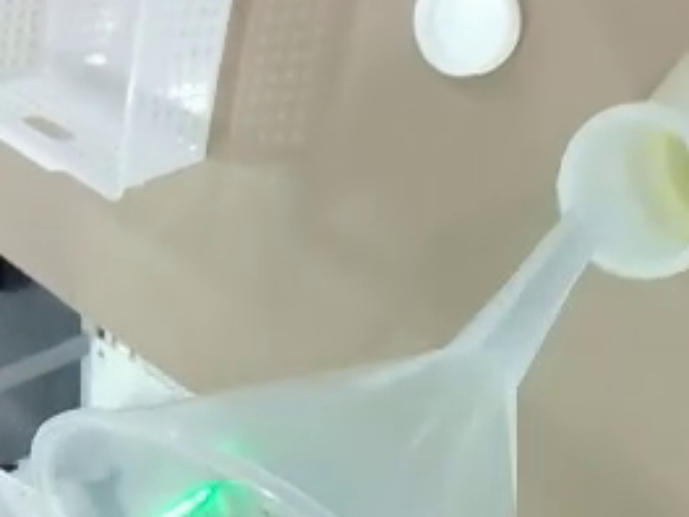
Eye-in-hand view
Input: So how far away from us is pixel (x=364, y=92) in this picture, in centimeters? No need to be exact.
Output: I'd say 50 cm.
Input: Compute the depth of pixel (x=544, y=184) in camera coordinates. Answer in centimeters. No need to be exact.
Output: That's 44 cm.
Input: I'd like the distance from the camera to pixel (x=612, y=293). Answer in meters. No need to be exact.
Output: That's 0.43 m.
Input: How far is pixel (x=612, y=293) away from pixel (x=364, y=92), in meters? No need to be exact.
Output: Close to 0.17 m.
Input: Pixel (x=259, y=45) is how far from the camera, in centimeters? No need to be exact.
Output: Maybe 54 cm.
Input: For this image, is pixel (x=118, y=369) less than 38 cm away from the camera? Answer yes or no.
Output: no
